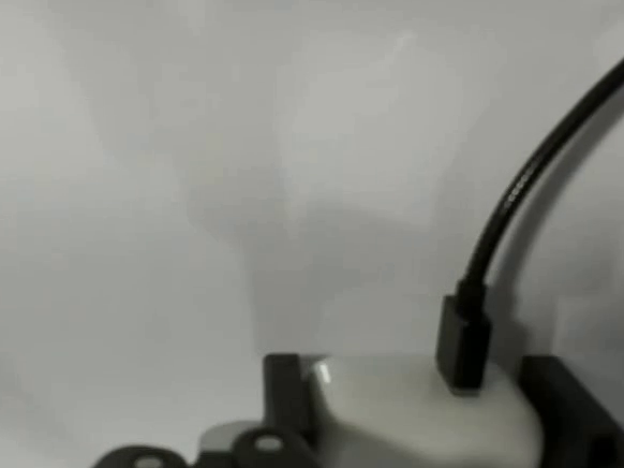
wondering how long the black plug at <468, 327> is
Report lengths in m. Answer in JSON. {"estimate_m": 0.02}
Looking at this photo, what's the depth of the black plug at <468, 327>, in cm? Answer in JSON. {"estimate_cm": 15}
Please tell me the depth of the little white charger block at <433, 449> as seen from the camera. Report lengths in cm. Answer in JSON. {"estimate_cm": 14}
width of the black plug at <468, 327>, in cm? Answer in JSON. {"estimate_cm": 1}
